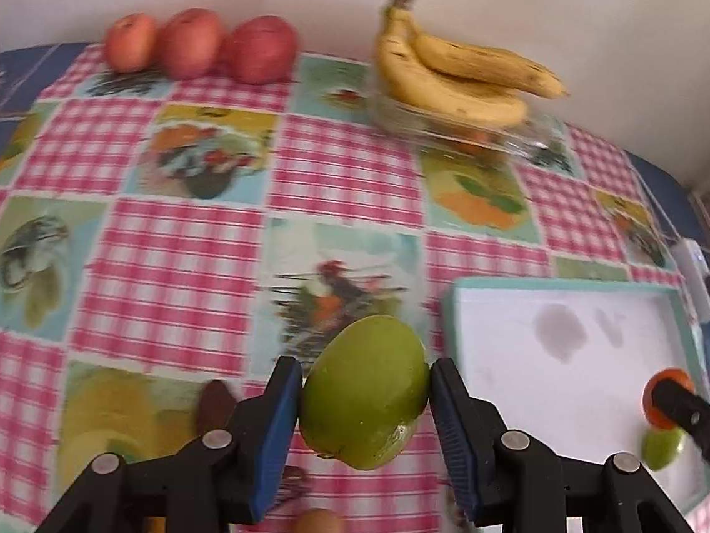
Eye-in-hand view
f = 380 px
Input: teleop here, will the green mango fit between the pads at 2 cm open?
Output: no
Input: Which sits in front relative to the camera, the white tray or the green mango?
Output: green mango
